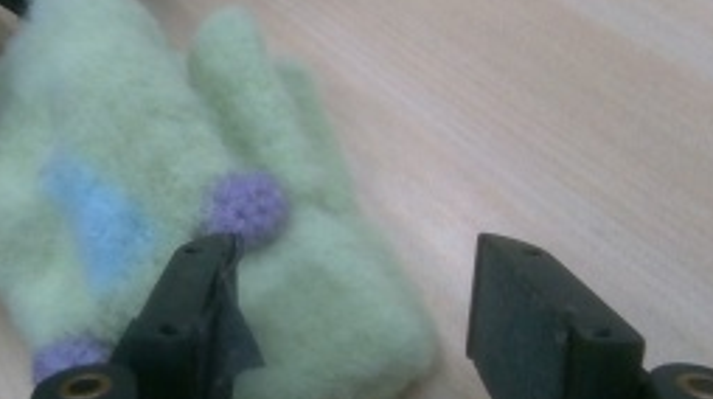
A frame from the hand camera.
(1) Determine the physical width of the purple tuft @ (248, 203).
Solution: 0.013 meters
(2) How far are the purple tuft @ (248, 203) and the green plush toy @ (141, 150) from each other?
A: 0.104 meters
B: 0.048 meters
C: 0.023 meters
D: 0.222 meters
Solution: C
